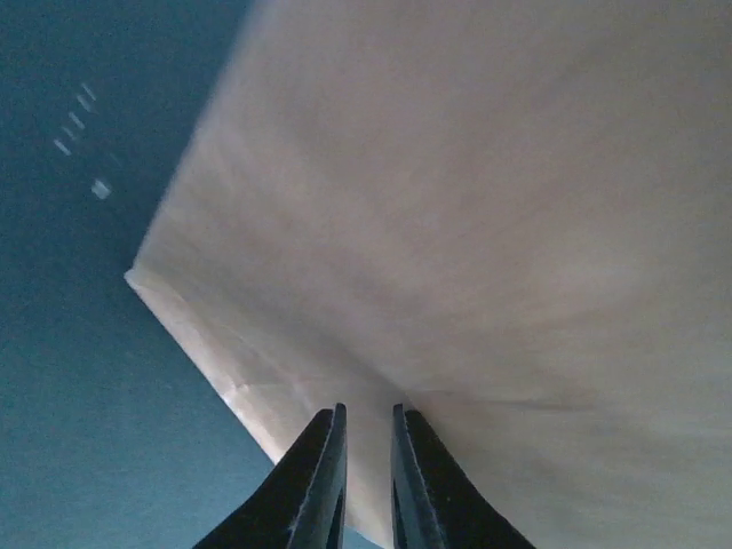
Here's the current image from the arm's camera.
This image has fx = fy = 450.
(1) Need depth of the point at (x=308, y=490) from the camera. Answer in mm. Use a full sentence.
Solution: Relative to the camera, the point at (x=308, y=490) sits at a depth of 61 mm.
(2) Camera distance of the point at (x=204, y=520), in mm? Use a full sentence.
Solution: The camera sees the point at (x=204, y=520) at a depth of 182 mm.
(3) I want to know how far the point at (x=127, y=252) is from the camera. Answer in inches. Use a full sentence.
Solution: The camera sees the point at (x=127, y=252) at a depth of 7.1 in.
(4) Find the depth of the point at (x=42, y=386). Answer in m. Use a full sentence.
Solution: The distance from the camera to the point at (x=42, y=386) is 0.161 m.
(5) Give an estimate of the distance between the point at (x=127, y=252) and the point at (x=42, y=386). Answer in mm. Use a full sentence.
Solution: A straight line from the point at (x=127, y=252) to the point at (x=42, y=386) would be 57 mm long.
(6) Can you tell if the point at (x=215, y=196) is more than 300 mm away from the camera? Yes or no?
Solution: No
